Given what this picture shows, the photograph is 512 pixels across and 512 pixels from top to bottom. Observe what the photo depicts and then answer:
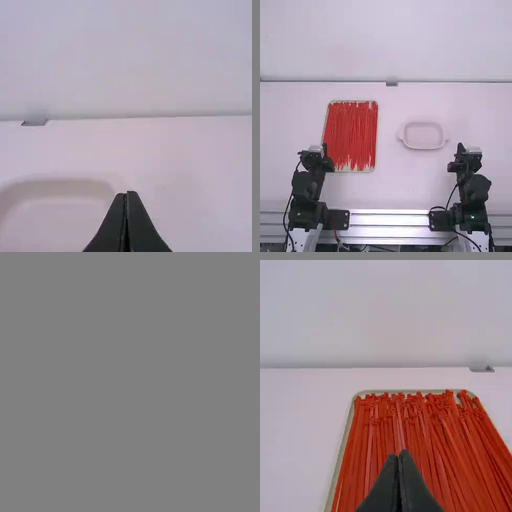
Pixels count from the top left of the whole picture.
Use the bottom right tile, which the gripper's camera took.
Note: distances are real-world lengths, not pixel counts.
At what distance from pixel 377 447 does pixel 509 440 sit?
0.734 ft

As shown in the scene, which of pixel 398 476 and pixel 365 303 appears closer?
pixel 398 476

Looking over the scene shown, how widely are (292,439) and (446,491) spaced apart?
253mm

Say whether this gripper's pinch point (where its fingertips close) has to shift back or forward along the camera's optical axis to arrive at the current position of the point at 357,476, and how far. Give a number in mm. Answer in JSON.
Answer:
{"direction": "forward", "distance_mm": 189}

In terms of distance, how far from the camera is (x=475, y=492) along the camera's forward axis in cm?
25.0

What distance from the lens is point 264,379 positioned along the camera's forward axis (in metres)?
0.513

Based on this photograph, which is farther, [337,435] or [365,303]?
[365,303]

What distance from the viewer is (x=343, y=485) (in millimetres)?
273

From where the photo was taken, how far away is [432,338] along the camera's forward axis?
54.5 cm

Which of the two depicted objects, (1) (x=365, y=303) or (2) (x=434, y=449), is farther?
(1) (x=365, y=303)

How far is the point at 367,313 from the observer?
1.680ft

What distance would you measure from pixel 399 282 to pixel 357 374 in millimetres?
243

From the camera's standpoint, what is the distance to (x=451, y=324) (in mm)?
523

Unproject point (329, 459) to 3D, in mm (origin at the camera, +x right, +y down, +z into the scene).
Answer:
(-85, 110, 310)

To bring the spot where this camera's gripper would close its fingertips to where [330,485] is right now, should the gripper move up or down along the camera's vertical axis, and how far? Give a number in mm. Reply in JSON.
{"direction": "down", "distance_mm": 96}

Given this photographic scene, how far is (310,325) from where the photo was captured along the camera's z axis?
20.85 inches

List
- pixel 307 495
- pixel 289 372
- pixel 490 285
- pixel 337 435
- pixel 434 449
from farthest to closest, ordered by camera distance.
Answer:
1. pixel 289 372
2. pixel 490 285
3. pixel 337 435
4. pixel 434 449
5. pixel 307 495

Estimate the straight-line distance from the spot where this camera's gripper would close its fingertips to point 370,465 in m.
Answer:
0.218

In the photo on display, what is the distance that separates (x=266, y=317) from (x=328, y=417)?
320mm

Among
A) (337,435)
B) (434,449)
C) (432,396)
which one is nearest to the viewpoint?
(434,449)

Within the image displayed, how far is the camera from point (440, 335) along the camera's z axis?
0.539 m

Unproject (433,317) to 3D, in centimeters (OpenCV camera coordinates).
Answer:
(12.1, -17.4, 51.5)

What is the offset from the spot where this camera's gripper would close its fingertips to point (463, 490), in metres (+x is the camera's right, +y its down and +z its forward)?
(0.093, 0.098, 0.160)

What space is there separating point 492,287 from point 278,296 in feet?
1.671

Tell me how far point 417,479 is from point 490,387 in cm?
47.0

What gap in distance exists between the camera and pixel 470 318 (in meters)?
0.514

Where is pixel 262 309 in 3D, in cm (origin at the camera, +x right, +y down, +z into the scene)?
(-29.7, -18.4, 50.9)
